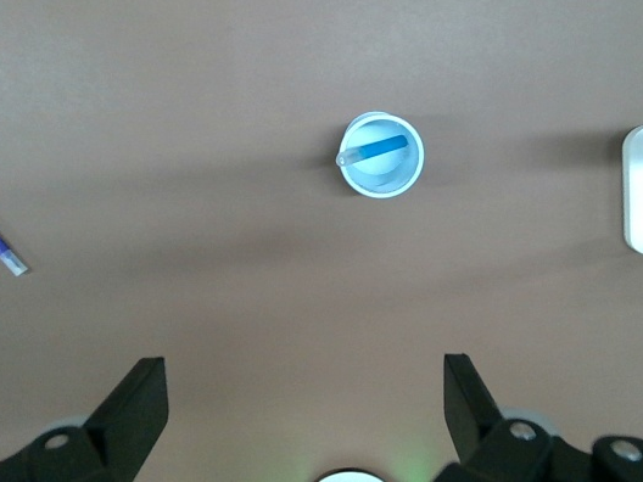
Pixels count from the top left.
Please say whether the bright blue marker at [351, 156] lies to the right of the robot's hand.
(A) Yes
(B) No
A
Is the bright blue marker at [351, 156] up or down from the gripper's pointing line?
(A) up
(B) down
A
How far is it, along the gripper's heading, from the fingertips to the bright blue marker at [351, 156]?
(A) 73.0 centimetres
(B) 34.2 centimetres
B
